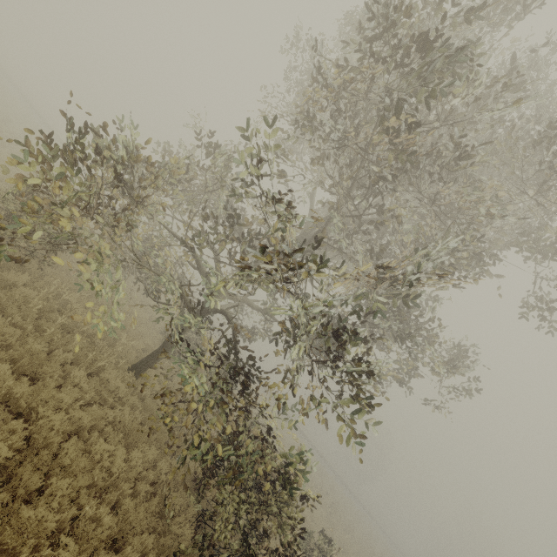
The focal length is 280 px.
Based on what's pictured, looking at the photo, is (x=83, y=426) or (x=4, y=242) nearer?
(x=83, y=426)

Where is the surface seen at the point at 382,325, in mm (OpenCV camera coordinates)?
(3040, 1361, 8141)

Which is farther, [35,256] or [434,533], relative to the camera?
[434,533]

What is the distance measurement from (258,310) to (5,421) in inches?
324

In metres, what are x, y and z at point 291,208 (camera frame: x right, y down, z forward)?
(0.19, -1.04, 4.14)

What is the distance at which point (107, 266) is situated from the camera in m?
6.33

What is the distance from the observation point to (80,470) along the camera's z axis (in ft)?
19.1

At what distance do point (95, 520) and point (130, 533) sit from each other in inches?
30.3

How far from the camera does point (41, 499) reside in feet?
16.1

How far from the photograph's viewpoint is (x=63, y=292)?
1063 cm

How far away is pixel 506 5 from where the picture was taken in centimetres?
603

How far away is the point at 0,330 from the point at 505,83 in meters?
10.9

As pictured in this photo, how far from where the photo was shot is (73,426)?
21.5 ft

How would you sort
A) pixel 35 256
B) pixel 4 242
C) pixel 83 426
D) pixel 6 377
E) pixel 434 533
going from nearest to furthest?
pixel 6 377 → pixel 83 426 → pixel 4 242 → pixel 35 256 → pixel 434 533

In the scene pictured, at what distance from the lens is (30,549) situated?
13.5 ft

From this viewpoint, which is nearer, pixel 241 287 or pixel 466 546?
pixel 241 287

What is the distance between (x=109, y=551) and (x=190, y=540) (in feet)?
8.19

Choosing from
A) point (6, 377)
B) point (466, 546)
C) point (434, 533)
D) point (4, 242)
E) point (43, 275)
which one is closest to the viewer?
point (6, 377)

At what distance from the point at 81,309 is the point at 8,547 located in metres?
6.80

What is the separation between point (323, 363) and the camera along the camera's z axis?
17.3 ft
